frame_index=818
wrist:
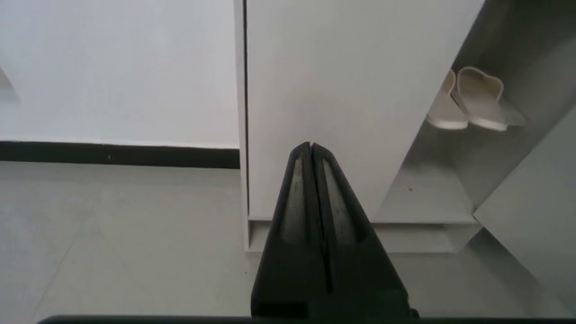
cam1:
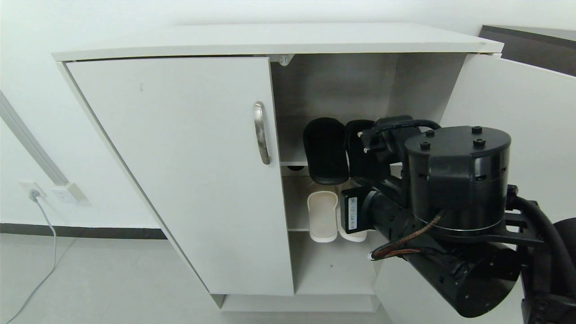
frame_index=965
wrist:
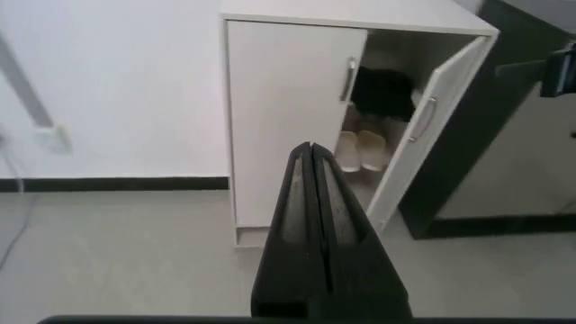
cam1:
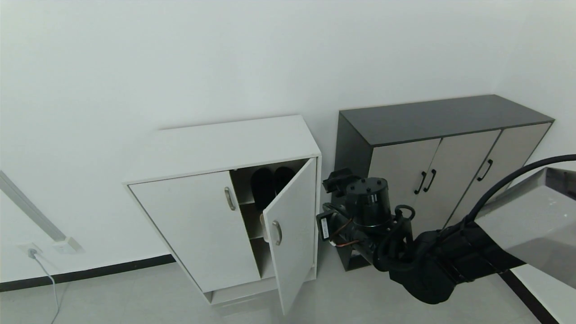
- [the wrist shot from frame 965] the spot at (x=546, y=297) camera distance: 78.0 centimetres.
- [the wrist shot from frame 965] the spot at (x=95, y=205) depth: 79.5 centimetres.
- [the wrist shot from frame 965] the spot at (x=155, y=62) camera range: 56.6 centimetres.
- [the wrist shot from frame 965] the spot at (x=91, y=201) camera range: 79.8 centimetres.
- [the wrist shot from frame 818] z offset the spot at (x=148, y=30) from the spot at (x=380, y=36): 19.8 centimetres.
